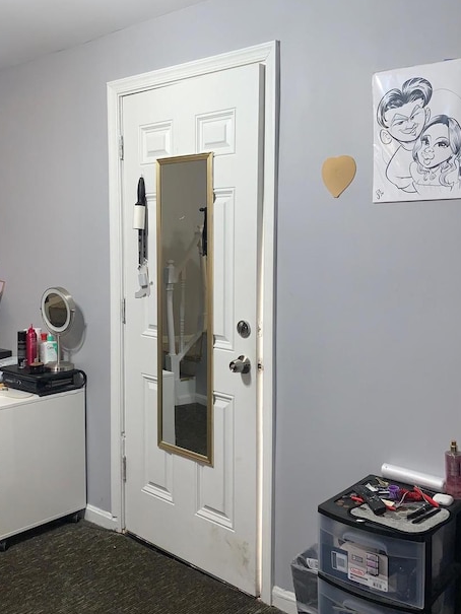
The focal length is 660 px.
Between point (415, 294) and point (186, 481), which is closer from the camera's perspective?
point (415, 294)

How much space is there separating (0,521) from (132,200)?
158 cm

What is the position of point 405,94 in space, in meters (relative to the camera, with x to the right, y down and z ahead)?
(0.56, -0.68, 2.13)

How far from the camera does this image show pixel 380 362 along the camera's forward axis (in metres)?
2.28

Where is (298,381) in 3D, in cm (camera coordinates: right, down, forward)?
(25, 28, 250)

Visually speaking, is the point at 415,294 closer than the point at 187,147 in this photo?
Yes

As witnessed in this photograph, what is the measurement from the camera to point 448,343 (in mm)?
2122

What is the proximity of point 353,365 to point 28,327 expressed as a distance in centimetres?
202

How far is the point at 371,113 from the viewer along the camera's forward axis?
2.23 m

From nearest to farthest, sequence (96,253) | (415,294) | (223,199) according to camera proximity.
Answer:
(415,294), (223,199), (96,253)

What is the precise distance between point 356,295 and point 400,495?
26.3 inches

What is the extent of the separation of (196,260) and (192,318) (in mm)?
249

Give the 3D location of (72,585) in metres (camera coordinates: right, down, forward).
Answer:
(-0.65, 1.15, 2.72)

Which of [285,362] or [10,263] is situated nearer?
[285,362]

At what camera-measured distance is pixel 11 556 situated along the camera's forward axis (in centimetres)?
294

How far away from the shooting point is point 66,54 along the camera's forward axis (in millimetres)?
3271

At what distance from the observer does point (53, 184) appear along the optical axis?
341 cm

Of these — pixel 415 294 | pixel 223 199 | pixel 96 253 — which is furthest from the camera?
pixel 96 253

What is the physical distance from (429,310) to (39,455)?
1.95 m

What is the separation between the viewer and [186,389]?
2.86 metres

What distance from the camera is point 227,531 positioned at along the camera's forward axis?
8.95 ft

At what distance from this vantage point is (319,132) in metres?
2.36

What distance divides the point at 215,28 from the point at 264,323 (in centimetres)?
120
